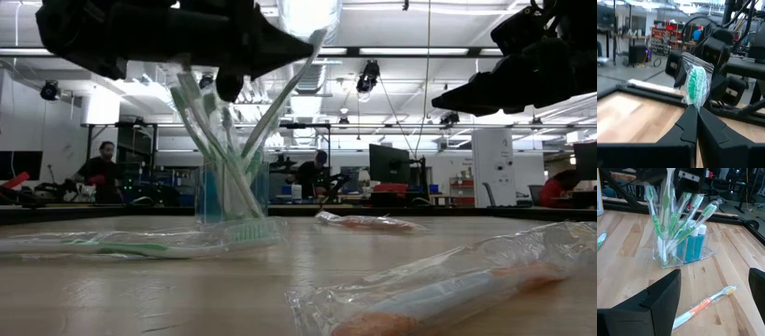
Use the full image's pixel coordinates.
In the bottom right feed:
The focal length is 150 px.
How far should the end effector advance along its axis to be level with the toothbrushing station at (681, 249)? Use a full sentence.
Along the tool axis, the toothbrushing station at (681, 249) sits beyond the tool tip by 25.7 cm.
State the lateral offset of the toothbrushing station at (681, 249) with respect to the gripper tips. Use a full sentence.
The off-center distance of the toothbrushing station at (681, 249) from the gripper centerline is 6.4 cm to the left.
